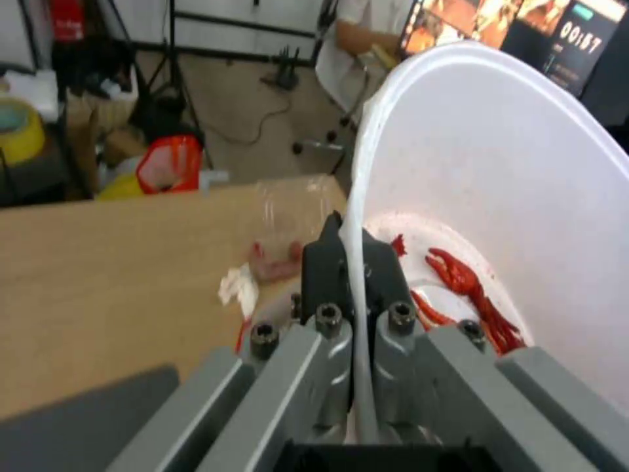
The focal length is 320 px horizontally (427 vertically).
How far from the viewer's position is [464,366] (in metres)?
0.075

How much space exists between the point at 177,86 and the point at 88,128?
710 mm

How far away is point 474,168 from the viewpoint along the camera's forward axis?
22.1 centimetres

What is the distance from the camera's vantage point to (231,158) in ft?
6.826

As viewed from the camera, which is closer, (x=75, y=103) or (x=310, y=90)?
(x=75, y=103)

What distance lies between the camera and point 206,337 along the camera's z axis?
48.1cm

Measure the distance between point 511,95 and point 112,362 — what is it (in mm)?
491

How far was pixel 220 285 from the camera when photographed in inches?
21.16

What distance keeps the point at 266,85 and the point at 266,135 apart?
1.940ft

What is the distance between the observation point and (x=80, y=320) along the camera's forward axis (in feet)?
1.443

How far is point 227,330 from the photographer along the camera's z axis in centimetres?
49.7

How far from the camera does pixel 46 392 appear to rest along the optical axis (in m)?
0.382

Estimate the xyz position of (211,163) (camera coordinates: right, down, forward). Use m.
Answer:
(-0.634, -0.342, 1.961)

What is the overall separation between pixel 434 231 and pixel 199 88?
2535 mm

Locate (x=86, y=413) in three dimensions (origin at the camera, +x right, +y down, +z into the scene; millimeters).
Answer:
(-277, 161, 382)

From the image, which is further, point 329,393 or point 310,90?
point 310,90

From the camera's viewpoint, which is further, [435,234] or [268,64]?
[268,64]
